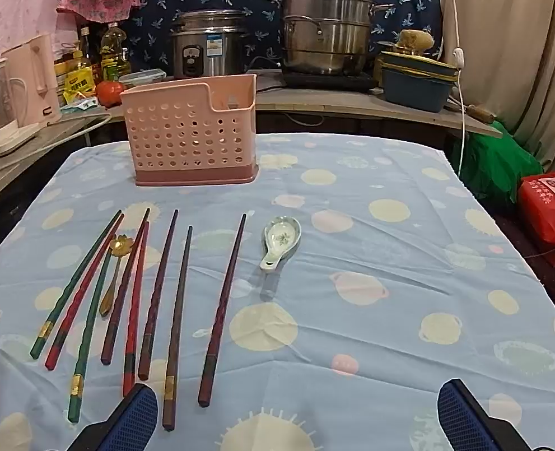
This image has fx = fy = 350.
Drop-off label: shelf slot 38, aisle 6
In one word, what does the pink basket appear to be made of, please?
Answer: Plastic
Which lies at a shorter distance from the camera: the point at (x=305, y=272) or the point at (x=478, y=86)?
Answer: The point at (x=305, y=272)
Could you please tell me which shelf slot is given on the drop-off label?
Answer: The label gives shelf slot 38.
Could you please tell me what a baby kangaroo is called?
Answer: A joey
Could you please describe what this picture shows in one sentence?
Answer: Several chopsticks and two spoons are laid out in front of a plastic basket, with cooking pots and bottles in the background.
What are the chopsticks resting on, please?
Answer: A blue patterned tablecloth
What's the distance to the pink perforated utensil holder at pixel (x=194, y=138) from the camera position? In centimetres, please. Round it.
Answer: 46 cm
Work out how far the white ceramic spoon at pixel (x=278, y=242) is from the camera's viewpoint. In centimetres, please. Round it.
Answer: 36 cm
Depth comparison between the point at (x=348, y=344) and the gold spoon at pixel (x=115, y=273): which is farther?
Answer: The gold spoon at pixel (x=115, y=273)
